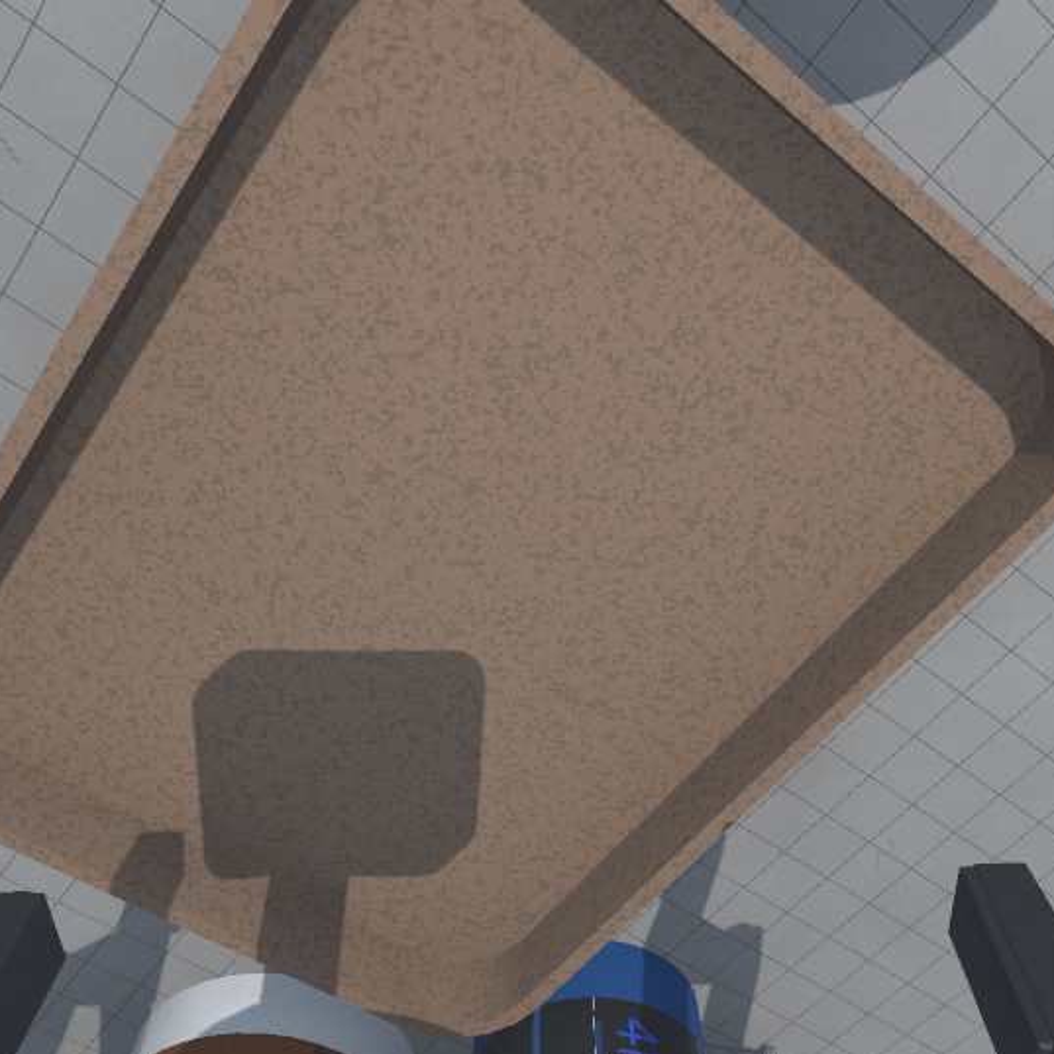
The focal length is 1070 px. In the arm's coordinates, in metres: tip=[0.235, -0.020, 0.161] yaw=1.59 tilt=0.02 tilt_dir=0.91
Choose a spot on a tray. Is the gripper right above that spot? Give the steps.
Tray: pixel (477, 493)
Where the gripper would land: (523, 559)
Offset right in the image: about -0.007 m
Offset up in the image: about 0.013 m
Image right, in the arm's axes = (cos(yaw), sin(yaw)) = (cos(1.59), sin(1.59)) = (-0.019, 1.000)
Image up, in the arm's axes = (-sin(yaw), cos(yaw)) = (-1.000, -0.019)
Move = offset right * image right + offset up * image up = -0.007 * (-0.019, 1.000) + 0.013 * (-1.000, -0.019) = (-0.013, -0.007) m
Target = tip + move = (0.235, -0.020) + (-0.013, -0.007) = (0.222, -0.027) m
Distance to move = sqrt((-0.013)^2 + (-0.007)^2) = 0.015 m
Lined up (within 0.02 m)? 0.015 < 0.02, so yes
